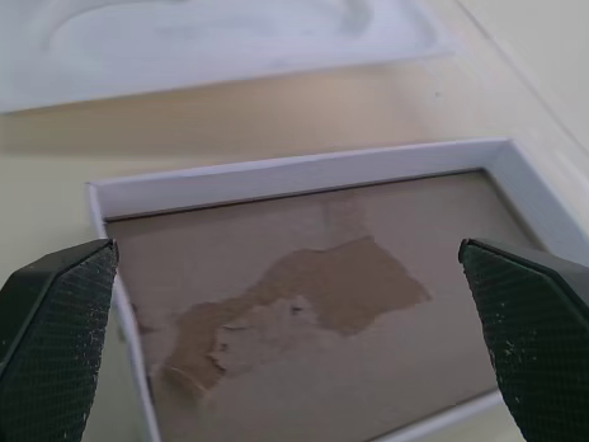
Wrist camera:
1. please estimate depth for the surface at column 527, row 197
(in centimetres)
23.5 cm
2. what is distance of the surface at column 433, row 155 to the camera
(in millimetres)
218 mm
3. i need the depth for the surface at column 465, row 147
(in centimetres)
22.7 cm
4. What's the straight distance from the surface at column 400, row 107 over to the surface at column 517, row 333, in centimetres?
18.0 cm
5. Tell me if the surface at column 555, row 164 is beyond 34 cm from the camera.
no
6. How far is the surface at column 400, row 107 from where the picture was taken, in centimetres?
24.7 cm
